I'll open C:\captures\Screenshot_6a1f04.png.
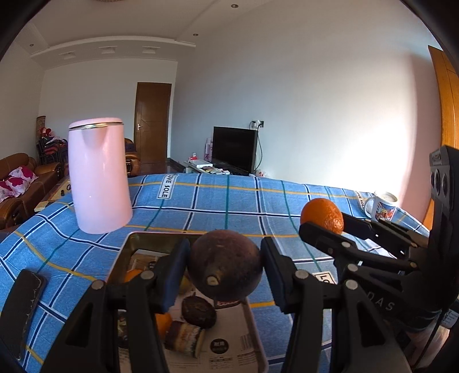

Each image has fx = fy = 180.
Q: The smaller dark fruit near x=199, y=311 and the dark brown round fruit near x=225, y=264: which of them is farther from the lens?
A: the smaller dark fruit
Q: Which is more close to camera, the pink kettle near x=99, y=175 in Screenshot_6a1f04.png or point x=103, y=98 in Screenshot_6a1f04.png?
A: the pink kettle near x=99, y=175 in Screenshot_6a1f04.png
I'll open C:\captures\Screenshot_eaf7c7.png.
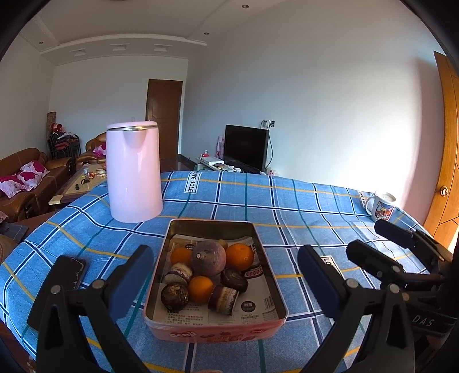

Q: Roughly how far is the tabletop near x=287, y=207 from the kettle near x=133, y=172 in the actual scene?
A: ~401 mm
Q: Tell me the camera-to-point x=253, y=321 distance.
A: ~175 mm
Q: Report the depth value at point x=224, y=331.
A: ~133 mm
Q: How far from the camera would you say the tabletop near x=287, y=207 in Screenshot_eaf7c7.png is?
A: ~475 mm
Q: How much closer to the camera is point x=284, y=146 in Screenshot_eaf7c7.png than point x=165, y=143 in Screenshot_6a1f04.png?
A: 2522 mm
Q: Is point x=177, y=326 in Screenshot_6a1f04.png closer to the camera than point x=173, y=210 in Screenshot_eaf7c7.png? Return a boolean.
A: true
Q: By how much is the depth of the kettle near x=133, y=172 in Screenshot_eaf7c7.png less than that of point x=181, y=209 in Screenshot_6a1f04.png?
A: 74 mm
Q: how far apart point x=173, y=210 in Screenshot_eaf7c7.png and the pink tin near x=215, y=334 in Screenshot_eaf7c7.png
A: ~323 mm
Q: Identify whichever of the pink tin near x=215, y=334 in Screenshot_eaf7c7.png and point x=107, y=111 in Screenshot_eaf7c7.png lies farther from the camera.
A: point x=107, y=111 in Screenshot_eaf7c7.png
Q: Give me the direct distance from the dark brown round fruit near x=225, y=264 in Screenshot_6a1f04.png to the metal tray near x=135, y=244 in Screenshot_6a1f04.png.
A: ~203 mm
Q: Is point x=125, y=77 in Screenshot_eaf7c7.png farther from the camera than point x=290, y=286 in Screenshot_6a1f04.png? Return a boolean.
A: true
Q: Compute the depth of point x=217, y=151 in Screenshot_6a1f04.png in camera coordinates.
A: ~2152 mm
